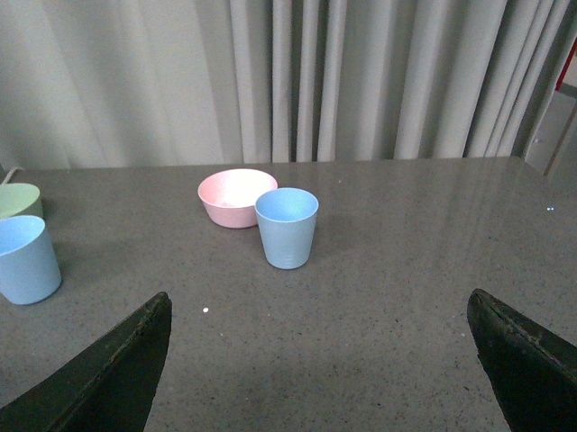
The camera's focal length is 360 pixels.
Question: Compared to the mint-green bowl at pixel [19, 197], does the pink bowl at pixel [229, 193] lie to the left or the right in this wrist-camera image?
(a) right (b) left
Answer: (a) right

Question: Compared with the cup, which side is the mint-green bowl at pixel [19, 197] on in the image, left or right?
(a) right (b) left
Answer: (b) left

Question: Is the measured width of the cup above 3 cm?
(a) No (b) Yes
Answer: (b) Yes

